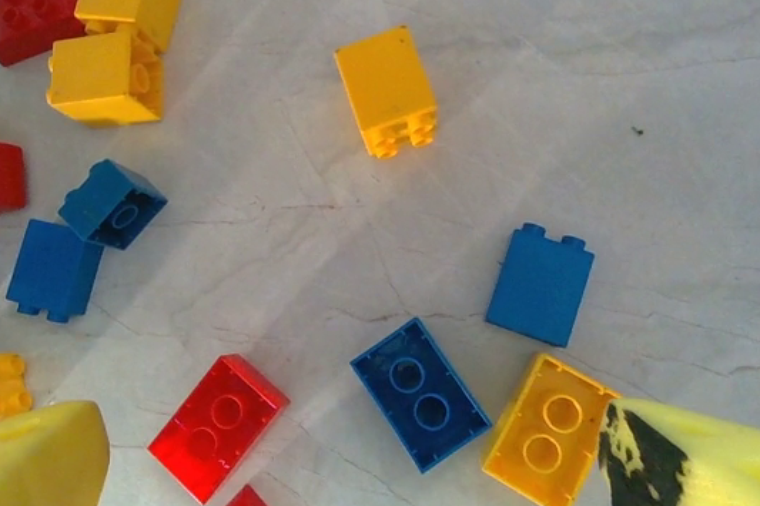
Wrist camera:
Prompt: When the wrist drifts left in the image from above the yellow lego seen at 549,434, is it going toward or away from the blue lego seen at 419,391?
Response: toward

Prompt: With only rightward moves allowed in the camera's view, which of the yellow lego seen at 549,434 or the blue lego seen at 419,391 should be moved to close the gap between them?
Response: the blue lego

